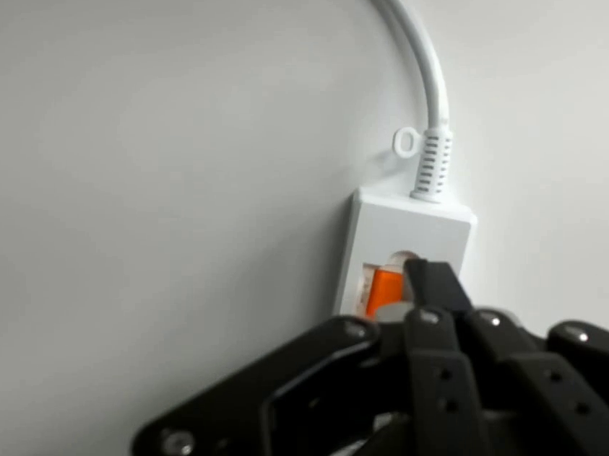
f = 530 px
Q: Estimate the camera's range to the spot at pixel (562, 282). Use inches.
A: 9.3 in.
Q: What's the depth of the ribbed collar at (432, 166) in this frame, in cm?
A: 22.1 cm.
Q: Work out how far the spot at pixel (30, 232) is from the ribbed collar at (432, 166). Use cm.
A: 19.0 cm.
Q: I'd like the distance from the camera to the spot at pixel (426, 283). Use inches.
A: 5.8 in.
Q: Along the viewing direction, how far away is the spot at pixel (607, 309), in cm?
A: 23.6 cm.
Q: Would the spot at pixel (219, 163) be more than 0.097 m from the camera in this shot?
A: Yep.
